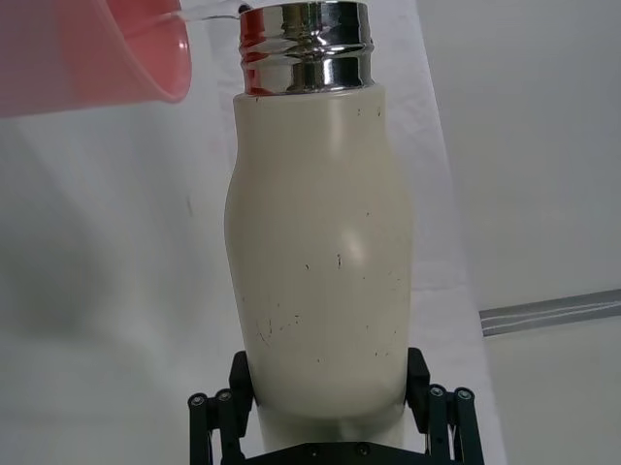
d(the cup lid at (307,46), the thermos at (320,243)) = 5.6 centimeters
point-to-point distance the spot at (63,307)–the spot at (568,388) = 84.8 centimeters
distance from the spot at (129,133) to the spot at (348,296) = 21.8 centimeters
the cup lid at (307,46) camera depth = 10.5 centimeters
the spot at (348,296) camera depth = 12.5 centimeters
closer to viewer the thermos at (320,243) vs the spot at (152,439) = the thermos at (320,243)
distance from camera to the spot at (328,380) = 13.9 centimeters
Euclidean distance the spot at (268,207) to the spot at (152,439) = 18.3 centimeters
